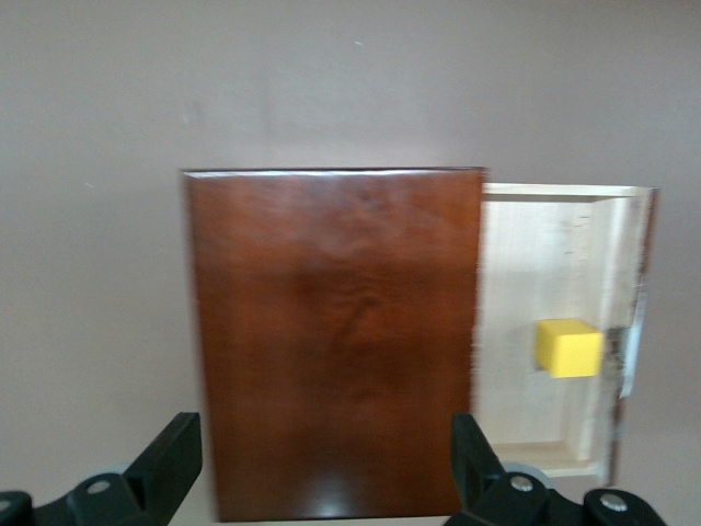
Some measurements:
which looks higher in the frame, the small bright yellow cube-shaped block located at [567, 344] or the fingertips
the small bright yellow cube-shaped block located at [567, 344]

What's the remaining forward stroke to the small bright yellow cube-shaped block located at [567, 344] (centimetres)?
27.4

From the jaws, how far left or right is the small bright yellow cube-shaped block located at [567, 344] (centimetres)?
right: 23.3

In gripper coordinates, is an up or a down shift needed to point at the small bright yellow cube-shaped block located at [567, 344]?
down

